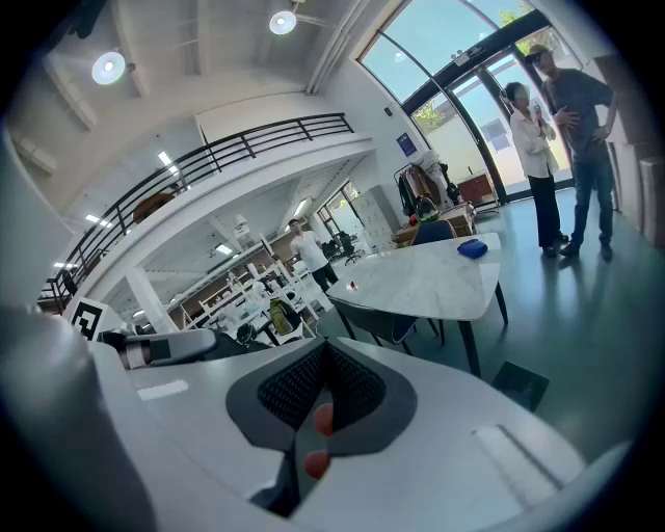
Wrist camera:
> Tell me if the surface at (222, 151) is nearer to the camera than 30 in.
No
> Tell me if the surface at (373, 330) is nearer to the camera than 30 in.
No
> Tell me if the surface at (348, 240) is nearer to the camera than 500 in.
Yes
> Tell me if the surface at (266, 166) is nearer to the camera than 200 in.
Yes
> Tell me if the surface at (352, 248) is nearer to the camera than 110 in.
No
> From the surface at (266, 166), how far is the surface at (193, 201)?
121.4 cm
